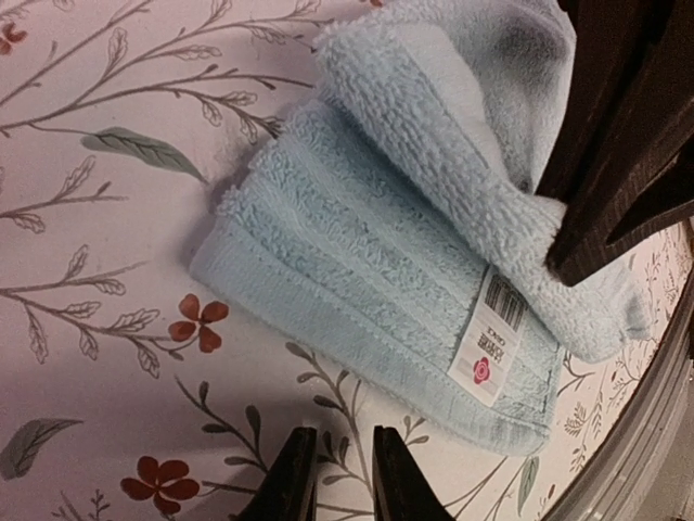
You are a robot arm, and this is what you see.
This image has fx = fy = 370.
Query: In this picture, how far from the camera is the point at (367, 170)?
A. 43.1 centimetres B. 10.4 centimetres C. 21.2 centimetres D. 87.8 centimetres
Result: B
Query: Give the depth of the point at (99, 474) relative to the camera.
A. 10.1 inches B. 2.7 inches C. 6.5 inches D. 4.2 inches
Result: B
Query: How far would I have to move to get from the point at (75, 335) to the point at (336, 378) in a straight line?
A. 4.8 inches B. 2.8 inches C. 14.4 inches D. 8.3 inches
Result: B
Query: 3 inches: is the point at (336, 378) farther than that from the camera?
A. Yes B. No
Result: A
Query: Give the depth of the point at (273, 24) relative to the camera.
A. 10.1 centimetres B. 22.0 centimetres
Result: A
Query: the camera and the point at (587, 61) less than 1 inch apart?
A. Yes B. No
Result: B
